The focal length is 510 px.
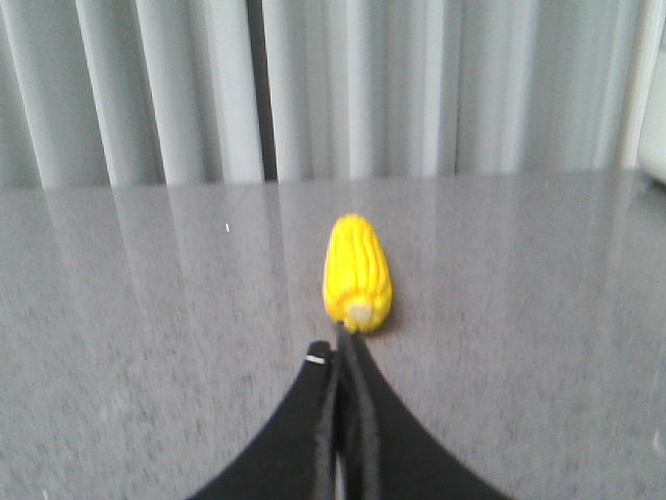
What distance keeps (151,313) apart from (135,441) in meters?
0.149

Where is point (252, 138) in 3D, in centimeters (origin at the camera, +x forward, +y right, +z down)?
(78.1, -11.8, -15.2)

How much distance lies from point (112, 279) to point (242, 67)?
394 mm

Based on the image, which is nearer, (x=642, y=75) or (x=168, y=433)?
(x=168, y=433)

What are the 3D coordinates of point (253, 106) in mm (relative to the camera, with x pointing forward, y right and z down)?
(767, -114, -196)

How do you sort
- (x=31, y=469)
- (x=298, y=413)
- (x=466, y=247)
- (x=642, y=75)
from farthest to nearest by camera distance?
(x=642, y=75)
(x=466, y=247)
(x=31, y=469)
(x=298, y=413)

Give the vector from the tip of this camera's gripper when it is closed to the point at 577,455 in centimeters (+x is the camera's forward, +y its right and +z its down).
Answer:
(14.5, 12.2, 7.8)

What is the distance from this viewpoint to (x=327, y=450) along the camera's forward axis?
7.2 cm

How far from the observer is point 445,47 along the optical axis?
700 millimetres

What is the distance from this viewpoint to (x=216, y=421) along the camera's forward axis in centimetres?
29.6

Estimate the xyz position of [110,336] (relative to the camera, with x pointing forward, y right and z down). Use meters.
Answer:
(0.387, -0.164, 0.074)

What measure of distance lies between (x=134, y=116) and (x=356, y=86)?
0.343 metres

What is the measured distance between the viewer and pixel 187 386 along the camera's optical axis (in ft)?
1.072

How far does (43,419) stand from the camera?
0.305 meters

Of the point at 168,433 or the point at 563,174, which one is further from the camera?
the point at 563,174

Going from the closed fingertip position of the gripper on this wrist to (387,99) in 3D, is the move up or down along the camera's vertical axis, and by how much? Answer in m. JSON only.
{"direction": "up", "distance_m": 0.233}

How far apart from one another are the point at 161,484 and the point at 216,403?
61 millimetres

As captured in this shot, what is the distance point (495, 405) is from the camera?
29.8 centimetres

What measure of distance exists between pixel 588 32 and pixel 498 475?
66.6 centimetres

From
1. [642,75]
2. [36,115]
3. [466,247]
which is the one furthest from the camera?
[36,115]

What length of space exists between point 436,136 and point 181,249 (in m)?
0.399

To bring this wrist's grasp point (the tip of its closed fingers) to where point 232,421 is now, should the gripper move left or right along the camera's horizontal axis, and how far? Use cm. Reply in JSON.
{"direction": "left", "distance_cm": 5.9}

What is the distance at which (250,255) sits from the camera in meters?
0.524

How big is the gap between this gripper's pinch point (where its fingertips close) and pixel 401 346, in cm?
25.2

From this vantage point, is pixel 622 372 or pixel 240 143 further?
pixel 240 143

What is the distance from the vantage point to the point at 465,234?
1.805 ft

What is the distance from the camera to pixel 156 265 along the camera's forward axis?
20.07 inches
